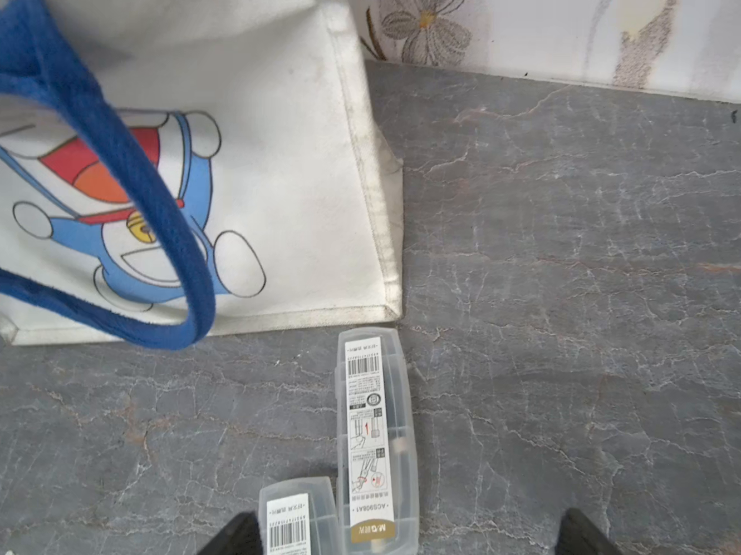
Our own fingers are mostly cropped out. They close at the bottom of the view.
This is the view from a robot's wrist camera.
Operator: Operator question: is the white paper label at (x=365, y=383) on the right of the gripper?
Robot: No.
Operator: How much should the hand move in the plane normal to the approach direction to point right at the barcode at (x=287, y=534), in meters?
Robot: Left 0.066 m / down 0.107 m.
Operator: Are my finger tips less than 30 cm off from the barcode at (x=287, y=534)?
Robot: Yes.
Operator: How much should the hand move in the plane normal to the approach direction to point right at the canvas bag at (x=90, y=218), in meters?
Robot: Left 0.192 m / up 0.039 m.
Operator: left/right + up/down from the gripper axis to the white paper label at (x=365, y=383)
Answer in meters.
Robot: Left 0.024 m / down 0.051 m.
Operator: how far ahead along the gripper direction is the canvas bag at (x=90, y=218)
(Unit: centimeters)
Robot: Approximately 16.9 cm.
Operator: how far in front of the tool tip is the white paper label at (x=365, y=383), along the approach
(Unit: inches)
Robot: Approximately 5.4 in.
